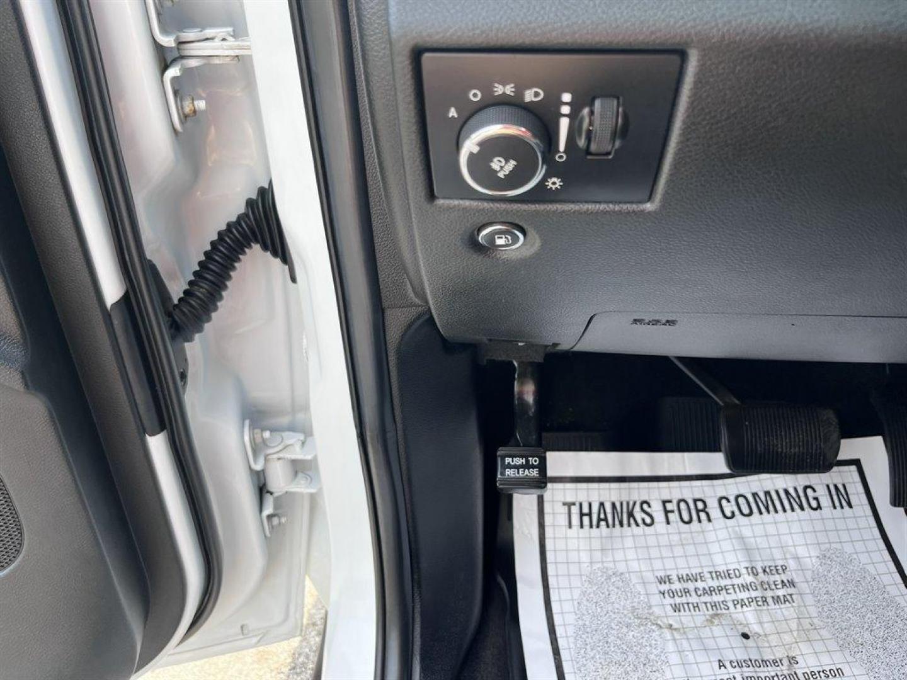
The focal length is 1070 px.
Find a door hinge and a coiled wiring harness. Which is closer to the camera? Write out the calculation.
Door hinge: at (280, 466), depth ~ 73.7 cm
Coiled wiring harness: at (228, 260), depth ~ 64.5 cm
Comparison: 64.5 < 73.7
Closer: coiled wiring harness
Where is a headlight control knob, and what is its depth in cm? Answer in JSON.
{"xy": [502, 150], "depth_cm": 49.4}
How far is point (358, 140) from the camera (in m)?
0.537
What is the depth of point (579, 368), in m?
0.886
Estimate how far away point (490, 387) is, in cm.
86.9
